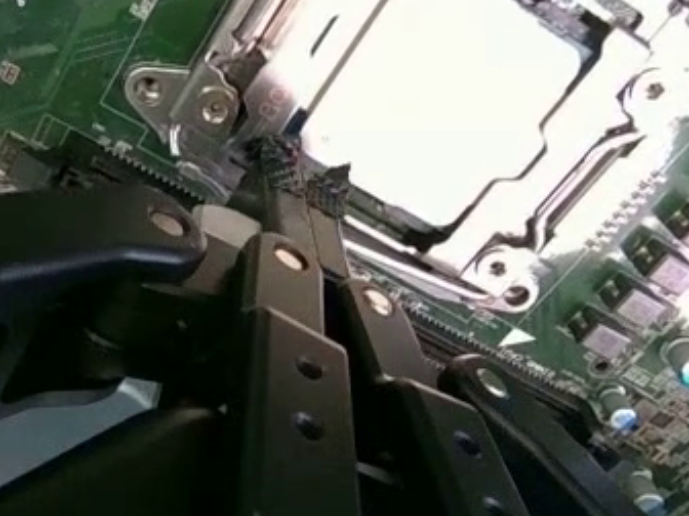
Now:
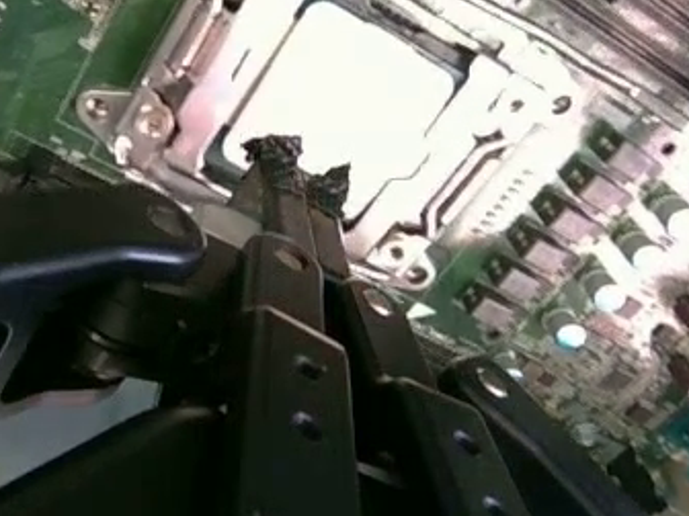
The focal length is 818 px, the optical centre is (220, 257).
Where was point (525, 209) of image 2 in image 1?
[650, 219]
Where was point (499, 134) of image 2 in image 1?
[628, 126]
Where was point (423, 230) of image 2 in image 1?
[529, 242]
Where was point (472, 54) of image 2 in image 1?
[606, 27]
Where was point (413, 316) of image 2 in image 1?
[504, 341]
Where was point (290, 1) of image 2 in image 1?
out of view
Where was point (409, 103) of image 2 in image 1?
[523, 86]
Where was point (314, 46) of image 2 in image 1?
[414, 14]
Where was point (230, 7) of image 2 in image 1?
out of view
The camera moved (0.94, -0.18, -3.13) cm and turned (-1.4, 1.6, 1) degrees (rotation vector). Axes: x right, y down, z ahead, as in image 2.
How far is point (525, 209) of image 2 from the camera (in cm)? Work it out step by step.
In image 1: (650, 219)
Lens distortion: small
With the camera's turn undone = (650, 219) rotated by (1.4, -1.6, -1) degrees = (621, 192)
Shift in x = 621 - 525 = 96 px
Pixels from centre = 621 - 220 = 401 px
Depth = (focal length * move right - pixels from centre * move ahead) / shift = (818 * 0.94 - 401 * (-3.13)) / 96 = (768.92 - (-1255.13)) / 96 = 2024.05 / 96 = 21.1 cm
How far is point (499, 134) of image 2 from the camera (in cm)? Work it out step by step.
In image 1: (628, 126)
Lens distortion: small
With the camera's turn undone = (628, 126) rotated by (1.4, -1.6, -1) degrees = (599, 100)
Shift in x = 599 - 499 = 100 px
Pixels from centre = 599 - 220 = 379 px
Depth = (focal length * move right - pixels from centre * move ahead) / shift = (818 * 0.94 - 379 * (-3.13)) / 100 = (768.92 - (-1186.27)) / 100 = 1955.19 / 100 = 19.6 cm
